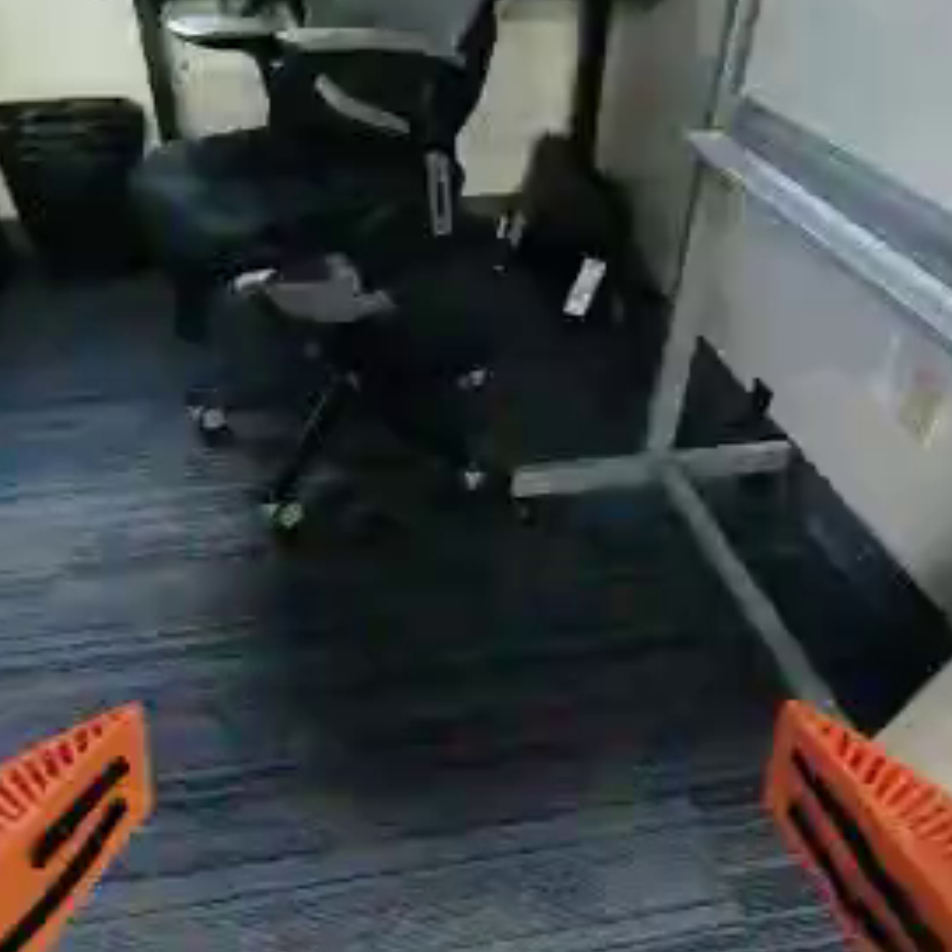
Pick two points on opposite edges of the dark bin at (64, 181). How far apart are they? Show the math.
Real span: about 43.7 cm
Edges: (64, 99), (64, 278)
Span in pixels = 278 - 99 = 179 px
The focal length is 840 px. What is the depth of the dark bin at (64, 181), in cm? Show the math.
Depth = focal length * real span / span in pixels = 840 * 43.7 / 179 = 205.1 cm
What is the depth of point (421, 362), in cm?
188.4
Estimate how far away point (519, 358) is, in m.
1.99
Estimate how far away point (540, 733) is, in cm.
119.2
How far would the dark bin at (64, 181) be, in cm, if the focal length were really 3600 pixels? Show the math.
Depth = focal length * real span / span in pixels = 3600 * 43.7 / 179 = 878.9 cm
